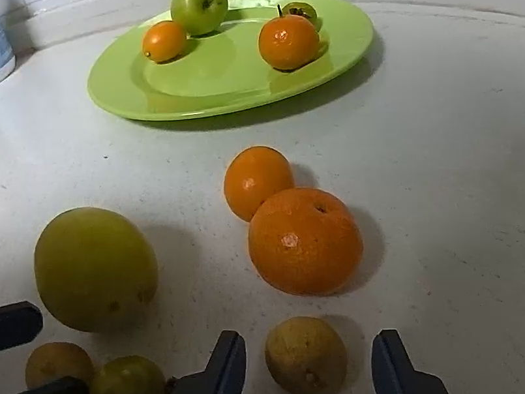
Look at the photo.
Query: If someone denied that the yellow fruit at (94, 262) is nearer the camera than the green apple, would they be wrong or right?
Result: wrong
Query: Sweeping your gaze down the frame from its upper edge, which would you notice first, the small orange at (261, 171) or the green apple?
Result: the green apple
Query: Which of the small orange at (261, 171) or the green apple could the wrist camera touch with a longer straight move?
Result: the green apple
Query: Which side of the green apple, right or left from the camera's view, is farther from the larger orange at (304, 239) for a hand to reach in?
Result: left
